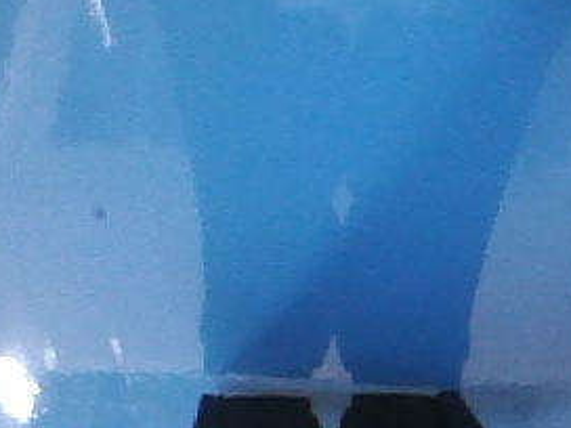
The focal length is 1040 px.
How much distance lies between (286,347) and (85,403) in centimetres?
2.5

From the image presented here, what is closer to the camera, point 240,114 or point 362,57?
point 362,57

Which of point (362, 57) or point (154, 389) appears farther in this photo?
point (154, 389)

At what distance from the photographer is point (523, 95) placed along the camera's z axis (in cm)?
8.7

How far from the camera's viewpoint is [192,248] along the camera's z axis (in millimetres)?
107

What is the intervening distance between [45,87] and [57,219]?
1.6 cm

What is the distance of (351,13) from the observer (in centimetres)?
8.2

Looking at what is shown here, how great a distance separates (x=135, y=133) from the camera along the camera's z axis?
91 mm

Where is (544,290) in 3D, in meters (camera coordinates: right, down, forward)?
(0.026, 0.008, 0.104)

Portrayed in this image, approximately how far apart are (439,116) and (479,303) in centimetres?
2.1

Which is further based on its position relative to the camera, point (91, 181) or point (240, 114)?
point (240, 114)

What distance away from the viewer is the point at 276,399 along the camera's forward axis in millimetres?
109

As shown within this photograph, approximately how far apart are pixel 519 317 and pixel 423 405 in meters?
0.014

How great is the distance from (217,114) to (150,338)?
0.025m

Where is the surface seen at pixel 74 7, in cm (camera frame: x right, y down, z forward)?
(-1.6, -1.6, 8.2)

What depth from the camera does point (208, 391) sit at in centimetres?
11.4

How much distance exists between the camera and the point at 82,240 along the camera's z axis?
0.103 m

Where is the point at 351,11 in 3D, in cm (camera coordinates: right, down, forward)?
(0.5, -1.6, 8.2)

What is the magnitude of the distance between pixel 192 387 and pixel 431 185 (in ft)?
0.130

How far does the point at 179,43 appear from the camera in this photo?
8.8cm

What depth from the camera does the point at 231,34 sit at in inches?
4.25
